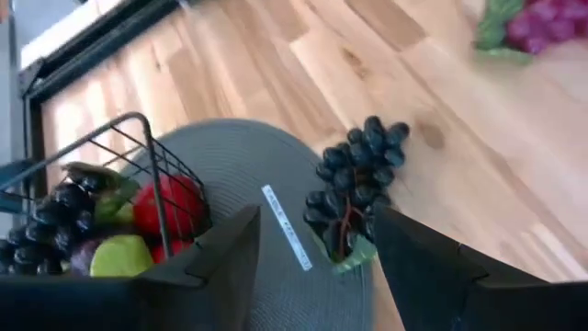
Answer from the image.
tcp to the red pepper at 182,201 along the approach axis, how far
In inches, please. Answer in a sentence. Along where the gripper points, the separation between its tips and the red pepper at 182,201 is 6.4 inches.
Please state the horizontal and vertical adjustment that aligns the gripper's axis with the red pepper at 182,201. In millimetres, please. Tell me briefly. Move the gripper 120 millimetres left and 73 millimetres down.
